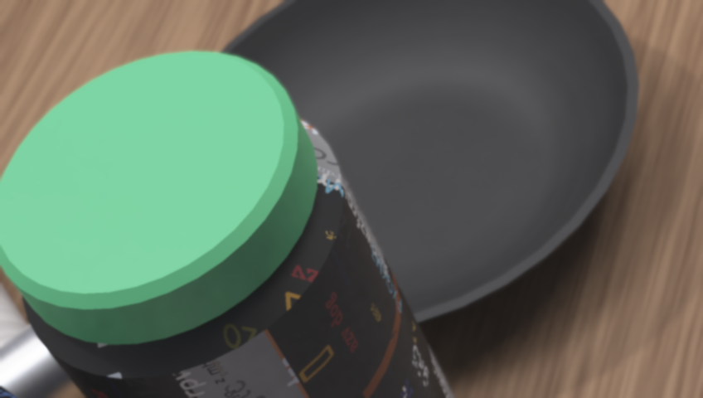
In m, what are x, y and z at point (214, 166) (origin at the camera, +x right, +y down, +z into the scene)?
(-0.025, -0.006, 0.302)

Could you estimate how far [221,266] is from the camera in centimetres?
29.0

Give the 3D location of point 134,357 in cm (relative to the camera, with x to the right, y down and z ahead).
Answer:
(-3.9, 2.9, 30.3)

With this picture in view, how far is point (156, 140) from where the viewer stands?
312 mm

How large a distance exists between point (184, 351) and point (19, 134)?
0.875 feet

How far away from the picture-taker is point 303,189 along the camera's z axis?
0.303 meters

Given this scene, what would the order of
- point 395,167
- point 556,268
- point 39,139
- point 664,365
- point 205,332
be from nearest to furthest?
1. point 205,332
2. point 39,139
3. point 664,365
4. point 556,268
5. point 395,167

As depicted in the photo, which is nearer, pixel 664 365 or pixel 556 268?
pixel 664 365

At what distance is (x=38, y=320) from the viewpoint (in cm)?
31.7

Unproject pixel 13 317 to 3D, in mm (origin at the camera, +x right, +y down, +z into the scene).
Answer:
(-95, 33, 470)

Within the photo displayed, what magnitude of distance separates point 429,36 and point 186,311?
225 millimetres

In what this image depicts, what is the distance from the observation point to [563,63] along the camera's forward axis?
47.3 centimetres

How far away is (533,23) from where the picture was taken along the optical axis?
1.583 ft

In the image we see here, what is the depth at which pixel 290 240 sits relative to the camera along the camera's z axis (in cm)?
30.0

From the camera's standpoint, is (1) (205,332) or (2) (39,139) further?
(2) (39,139)

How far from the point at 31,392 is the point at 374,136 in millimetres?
124

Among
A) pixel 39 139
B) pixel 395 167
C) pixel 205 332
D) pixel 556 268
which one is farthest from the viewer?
pixel 395 167

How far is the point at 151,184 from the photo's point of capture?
0.999 feet

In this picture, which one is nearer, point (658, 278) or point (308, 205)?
point (308, 205)

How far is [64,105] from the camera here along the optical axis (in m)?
0.327

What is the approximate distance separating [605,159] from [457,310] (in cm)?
5.9

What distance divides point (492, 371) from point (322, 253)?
134 mm

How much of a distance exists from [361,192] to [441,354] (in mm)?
62
